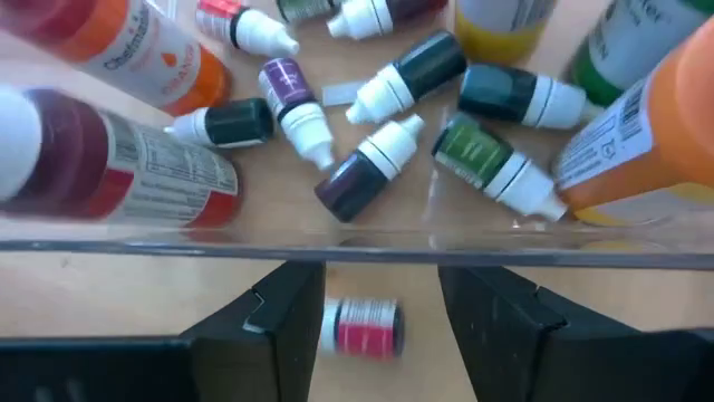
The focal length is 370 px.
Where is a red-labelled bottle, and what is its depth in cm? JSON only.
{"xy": [95, 168], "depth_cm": 9.9}
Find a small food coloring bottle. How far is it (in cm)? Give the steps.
Position in the image: (346, 193)
Edge pixels: (328, 209), (421, 119)
Apparent size = sqrt((421 - 328)^2 + (209 - 119)^2) = 129 px
True size ≈ 5.2 cm
Distance from the camera = focal length * true size / apparent size = 370 * 5.2 / 129 = 14.9 cm
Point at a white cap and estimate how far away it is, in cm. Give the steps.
Position in the image: (20, 118)
Edge pixels: (21, 94), (21, 190)
Apparent size = 190 - 94 = 96 px
True size ≈ 2.4 cm
Distance from the camera = focal length * true size / apparent size = 370 * 2.4 / 96 = 9.2 cm
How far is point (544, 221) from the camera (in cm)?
13.6
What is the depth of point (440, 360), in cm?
13.9
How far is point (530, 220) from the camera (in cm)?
13.8
